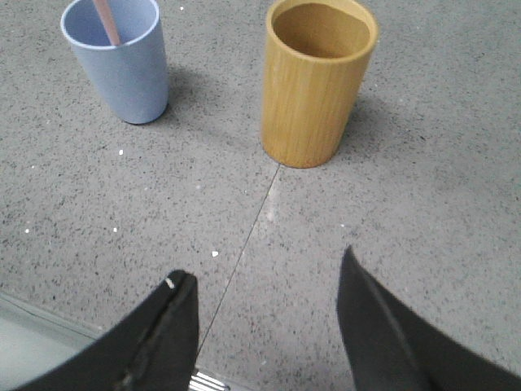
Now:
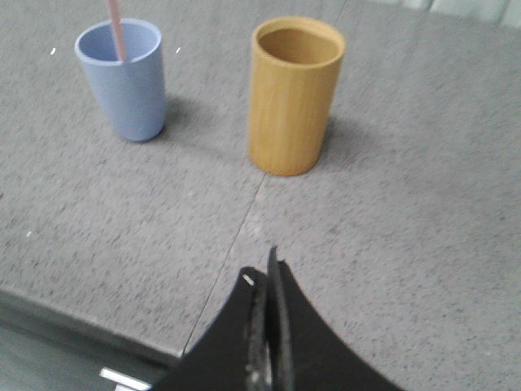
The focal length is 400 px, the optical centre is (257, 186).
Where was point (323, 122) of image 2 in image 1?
[347, 115]
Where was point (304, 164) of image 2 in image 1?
[322, 156]
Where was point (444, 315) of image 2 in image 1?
[470, 333]
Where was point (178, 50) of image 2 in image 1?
[182, 8]
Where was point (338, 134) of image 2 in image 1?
[361, 117]
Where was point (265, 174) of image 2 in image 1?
[279, 165]
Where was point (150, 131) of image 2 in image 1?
[152, 113]
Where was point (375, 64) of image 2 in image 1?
[406, 28]
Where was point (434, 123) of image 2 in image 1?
[470, 102]
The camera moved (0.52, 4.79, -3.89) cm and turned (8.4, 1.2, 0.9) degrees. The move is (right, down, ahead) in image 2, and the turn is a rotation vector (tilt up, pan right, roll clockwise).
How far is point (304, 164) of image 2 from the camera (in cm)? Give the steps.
In image 1: (322, 156)
Lens distortion: small
Without the rotation = (322, 156) rotated by (-8.4, -1.2, -0.9) degrees = (313, 214)
Shift in y = 214 - 164 = 50 px
Pixels from centre = 214 - 186 = 28 px
Depth = (focal length · move down - pixels from centre · move ahead) / shift = (400 · 4.79 - 28 · (-3.89)) / 50 = (1916 - (-108.92)) / 50 = 2024.92 / 50 = 40.5 cm
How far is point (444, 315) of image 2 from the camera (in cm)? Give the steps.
In image 1: (470, 333)
Lens distortion: small
Without the rotation = (470, 333) rotated by (-8.4, -1.2, -0.9) degrees = (476, 398)
Shift in y = 398 - 315 = 83 px
Pixels from centre = 398 - 186 = 212 px
Depth = (focal length · move down - pixels from centre · move ahead) / shift = (400 · 4.79 - 212 · (-3.89)) / 83 = (1916 - (-824.68)) / 83 = 2740.68 / 83 = 33.0 cm
